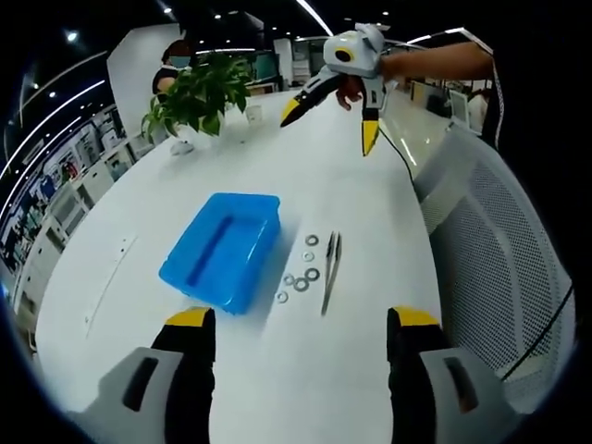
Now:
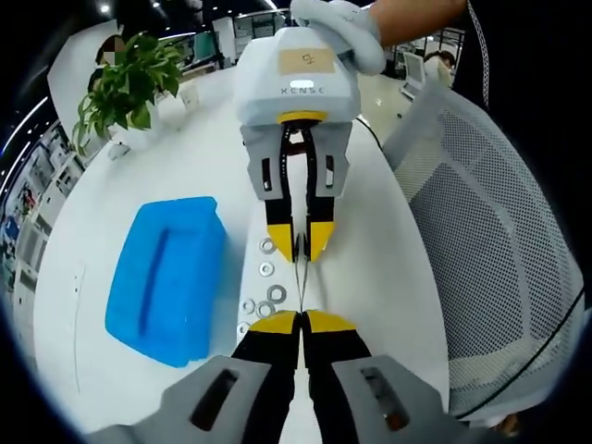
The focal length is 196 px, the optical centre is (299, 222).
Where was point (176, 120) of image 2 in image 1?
[239, 132]
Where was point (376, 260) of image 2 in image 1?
[391, 263]
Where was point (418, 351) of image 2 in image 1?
hidden
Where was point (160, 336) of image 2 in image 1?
[205, 293]
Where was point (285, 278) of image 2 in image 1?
[320, 265]
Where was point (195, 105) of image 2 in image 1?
[259, 123]
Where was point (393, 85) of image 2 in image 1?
[441, 124]
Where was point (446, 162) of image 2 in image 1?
[462, 195]
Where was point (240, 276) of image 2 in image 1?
[287, 258]
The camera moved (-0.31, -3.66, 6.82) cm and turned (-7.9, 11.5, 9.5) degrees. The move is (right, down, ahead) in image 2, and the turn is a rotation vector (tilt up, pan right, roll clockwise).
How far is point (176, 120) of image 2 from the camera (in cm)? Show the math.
In image 1: (239, 132)
Lens distortion: too large to triangulate
Depth ≈ 48.7 cm
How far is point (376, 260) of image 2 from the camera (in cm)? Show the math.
In image 1: (391, 263)
Lens distortion: too large to triangulate
Depth ≈ 19.6 cm
